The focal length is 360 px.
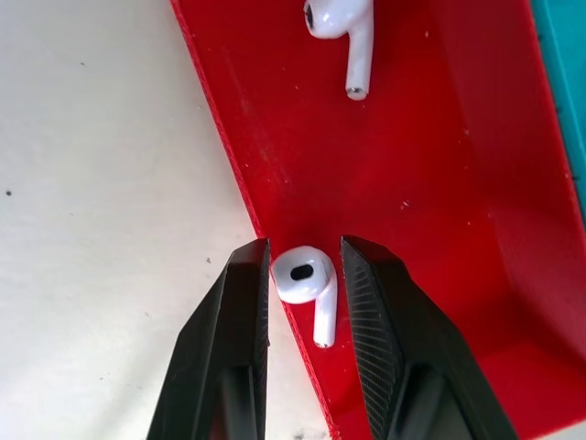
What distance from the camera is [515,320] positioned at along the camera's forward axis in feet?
0.400

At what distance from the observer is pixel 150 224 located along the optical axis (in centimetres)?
12.2

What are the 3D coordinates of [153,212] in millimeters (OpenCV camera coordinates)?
(-45, -3, 121)

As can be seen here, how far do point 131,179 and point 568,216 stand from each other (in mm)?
129

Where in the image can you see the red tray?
(431, 184)

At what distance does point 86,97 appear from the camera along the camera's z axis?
4.57 inches

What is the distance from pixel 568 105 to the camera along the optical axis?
0.285 ft

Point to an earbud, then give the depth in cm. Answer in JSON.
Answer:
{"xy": [306, 278], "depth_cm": 10.5}

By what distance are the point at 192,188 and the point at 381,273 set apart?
2.83 inches

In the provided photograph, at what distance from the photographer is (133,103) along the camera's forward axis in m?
0.116

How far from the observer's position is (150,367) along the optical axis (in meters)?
0.128

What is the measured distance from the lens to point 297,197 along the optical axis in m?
0.117

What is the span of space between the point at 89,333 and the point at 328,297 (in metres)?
0.085

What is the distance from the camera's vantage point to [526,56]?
0.290 feet

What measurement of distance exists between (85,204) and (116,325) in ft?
0.142

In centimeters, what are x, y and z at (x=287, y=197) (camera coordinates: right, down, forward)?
(0.0, -0.7, 11.8)
